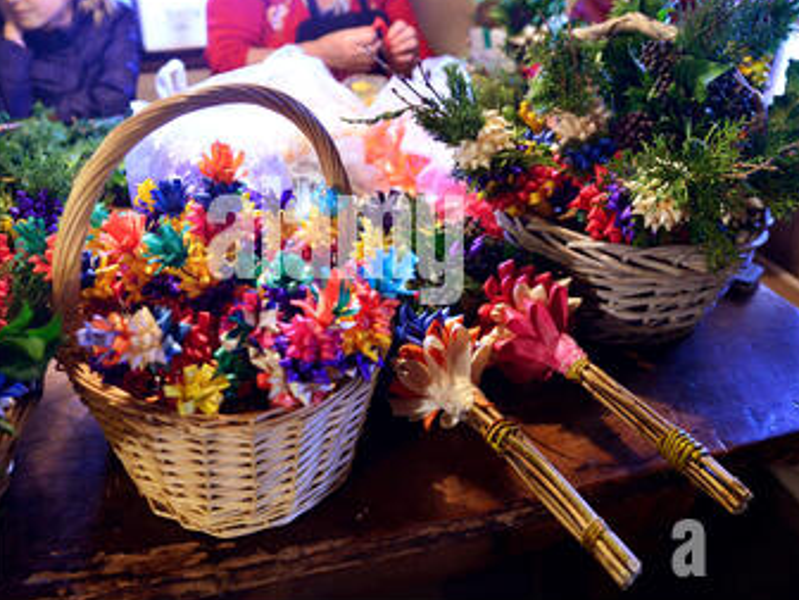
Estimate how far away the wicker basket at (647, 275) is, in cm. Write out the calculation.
Endpoints: (495, 214), (767, 234)
Actual size ≈ 39.8 cm
Size in pixels = sqrt((767 - 495)^2 + (234 - 214)^2) = 273 px
Focal length ≈ 700 px
Depth = focal length * actual size / size in pixels = 700 * 39.8 / 273 = 102.1 cm
